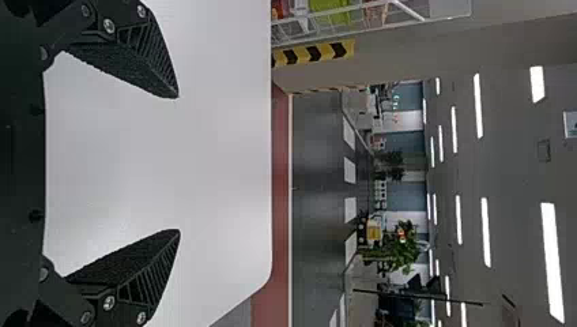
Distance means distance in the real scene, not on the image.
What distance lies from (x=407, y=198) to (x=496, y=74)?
6.615m

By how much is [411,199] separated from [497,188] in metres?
5.917

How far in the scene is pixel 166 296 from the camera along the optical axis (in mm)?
324

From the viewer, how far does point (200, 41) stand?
397mm

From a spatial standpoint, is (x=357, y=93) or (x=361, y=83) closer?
(x=361, y=83)

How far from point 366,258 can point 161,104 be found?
8765 millimetres

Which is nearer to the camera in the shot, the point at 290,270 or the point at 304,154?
the point at 290,270

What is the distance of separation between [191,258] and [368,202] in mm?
11429

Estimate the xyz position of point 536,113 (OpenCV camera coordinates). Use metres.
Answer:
(2.940, -0.584, 3.528)

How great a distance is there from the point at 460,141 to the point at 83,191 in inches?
340.46

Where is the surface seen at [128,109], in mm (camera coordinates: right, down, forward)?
(-160, -51, 285)

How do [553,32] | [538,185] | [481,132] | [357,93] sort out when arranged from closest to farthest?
1. [553,32]
2. [538,185]
3. [481,132]
4. [357,93]

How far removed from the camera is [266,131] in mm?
595

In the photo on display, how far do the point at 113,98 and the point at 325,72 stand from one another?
2.433 meters

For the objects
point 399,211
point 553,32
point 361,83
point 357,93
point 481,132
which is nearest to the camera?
point 553,32

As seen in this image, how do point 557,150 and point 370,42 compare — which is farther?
point 557,150

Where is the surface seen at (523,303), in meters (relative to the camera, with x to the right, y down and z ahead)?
(3.191, 1.951, 4.060)

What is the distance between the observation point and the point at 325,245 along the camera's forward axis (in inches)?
187.78

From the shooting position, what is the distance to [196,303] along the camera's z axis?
1.223 ft

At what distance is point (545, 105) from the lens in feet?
10.918

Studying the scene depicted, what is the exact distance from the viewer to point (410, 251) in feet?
28.554

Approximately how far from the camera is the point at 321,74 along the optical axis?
8.515 feet

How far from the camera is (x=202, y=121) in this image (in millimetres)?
396
